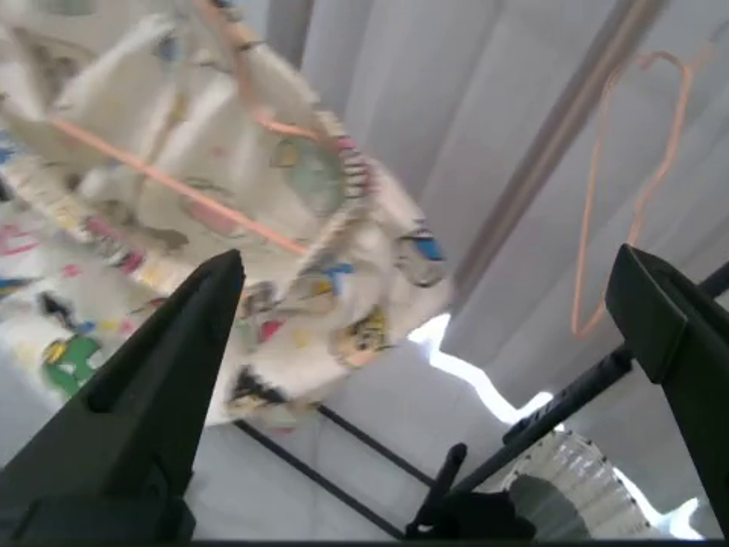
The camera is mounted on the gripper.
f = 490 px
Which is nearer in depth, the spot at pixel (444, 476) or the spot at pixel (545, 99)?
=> The spot at pixel (545, 99)
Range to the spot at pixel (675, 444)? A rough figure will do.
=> 100 cm
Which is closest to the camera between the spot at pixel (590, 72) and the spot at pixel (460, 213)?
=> The spot at pixel (590, 72)
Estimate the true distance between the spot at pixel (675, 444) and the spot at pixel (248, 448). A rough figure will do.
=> 93 cm
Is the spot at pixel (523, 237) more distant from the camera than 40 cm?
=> Yes
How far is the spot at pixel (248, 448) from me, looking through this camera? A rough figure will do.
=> 108 cm
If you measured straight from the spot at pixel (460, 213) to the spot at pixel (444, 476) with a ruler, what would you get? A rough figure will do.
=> 60 cm
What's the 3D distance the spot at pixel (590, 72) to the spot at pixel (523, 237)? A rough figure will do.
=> 35 cm
